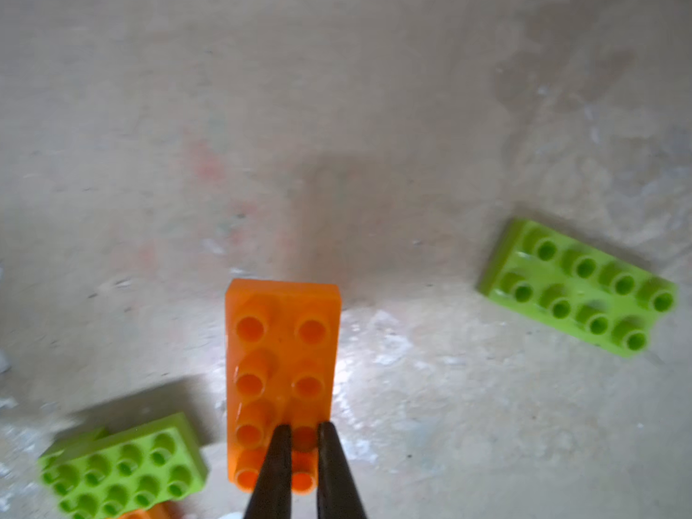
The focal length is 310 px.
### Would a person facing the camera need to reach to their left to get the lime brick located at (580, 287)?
Yes

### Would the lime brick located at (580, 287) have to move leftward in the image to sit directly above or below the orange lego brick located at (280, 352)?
Yes

